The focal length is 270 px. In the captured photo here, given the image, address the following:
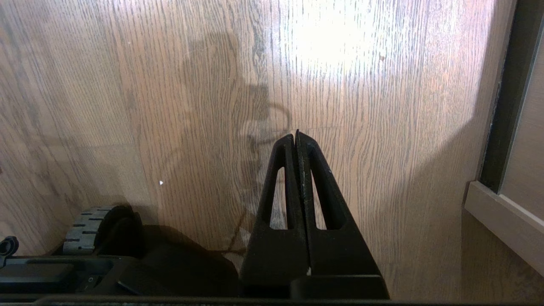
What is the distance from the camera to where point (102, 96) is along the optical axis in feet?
1.532

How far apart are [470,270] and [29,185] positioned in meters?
0.927

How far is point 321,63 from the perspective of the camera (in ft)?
1.454

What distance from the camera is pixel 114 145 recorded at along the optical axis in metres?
0.497

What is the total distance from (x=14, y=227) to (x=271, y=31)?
0.658 metres

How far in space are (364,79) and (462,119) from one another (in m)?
0.192

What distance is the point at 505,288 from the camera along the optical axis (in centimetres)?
59.4

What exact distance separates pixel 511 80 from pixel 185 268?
0.614 m

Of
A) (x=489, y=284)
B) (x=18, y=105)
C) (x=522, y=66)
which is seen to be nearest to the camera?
(x=522, y=66)

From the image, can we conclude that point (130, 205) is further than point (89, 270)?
Yes

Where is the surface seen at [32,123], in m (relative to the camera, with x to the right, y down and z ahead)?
(-0.430, -0.049, 0.488)

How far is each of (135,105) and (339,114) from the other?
351 millimetres

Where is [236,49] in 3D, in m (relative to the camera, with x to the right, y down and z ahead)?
(-0.056, -0.162, 0.437)

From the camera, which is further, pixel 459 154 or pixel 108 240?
pixel 459 154

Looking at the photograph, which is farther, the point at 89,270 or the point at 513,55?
the point at 513,55

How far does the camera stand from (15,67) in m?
0.454

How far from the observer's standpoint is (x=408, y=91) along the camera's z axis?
17.96 inches

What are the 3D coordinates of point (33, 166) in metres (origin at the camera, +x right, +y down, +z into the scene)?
(-0.455, 0.029, 0.517)

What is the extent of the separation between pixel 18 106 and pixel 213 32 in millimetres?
373

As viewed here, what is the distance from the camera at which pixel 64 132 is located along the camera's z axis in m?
0.492

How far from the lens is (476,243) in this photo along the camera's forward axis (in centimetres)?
55.8

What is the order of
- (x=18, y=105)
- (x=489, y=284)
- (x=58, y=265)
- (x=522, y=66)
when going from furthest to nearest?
(x=489, y=284) > (x=18, y=105) > (x=522, y=66) > (x=58, y=265)

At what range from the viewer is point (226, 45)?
43.5cm
